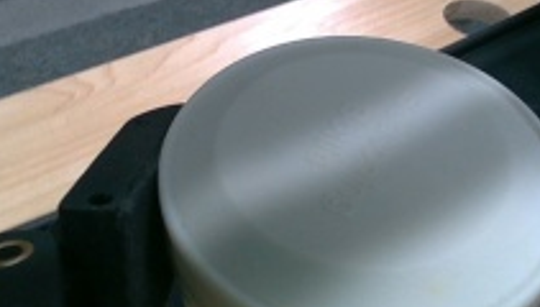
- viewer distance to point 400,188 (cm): 7.4
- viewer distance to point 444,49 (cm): 34.1
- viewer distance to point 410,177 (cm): 7.5
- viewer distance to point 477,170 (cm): 7.6
